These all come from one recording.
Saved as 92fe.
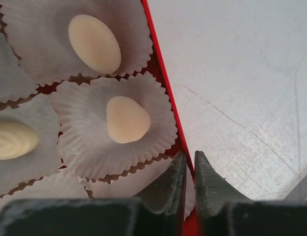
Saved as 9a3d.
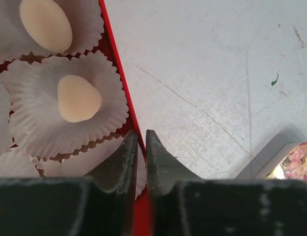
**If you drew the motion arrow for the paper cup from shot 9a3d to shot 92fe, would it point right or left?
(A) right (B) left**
(A)

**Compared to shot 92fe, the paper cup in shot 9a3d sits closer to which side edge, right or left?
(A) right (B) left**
(B)

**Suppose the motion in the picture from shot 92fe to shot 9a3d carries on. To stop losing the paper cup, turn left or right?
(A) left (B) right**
(A)

